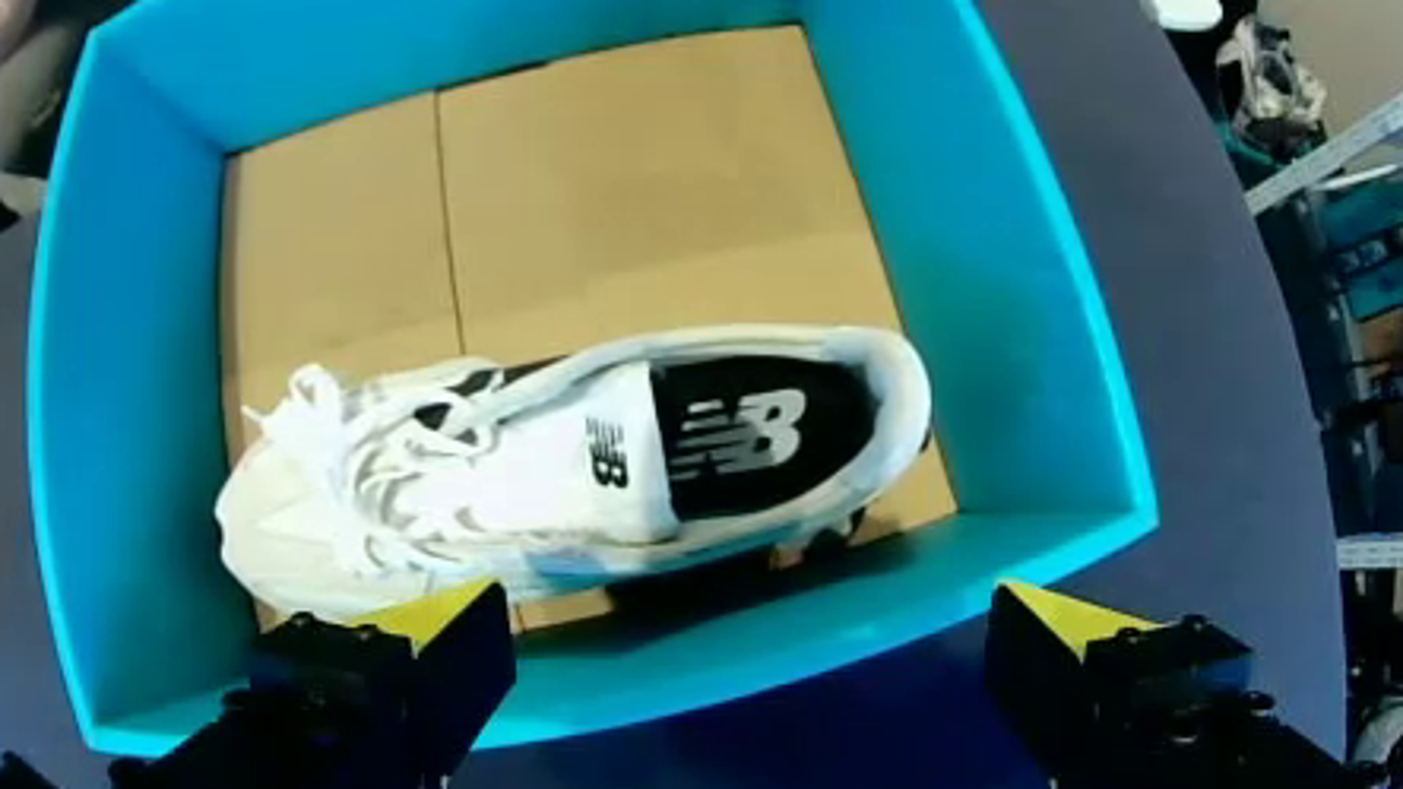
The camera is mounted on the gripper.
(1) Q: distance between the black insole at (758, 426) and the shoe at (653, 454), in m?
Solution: 0.078 metres.
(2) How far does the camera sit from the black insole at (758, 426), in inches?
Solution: 10.2 inches.
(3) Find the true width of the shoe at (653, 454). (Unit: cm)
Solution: 6.8 centimetres.
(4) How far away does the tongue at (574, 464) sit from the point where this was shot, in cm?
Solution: 19.1 centimetres.
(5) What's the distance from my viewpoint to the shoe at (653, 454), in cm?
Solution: 18.7 centimetres.
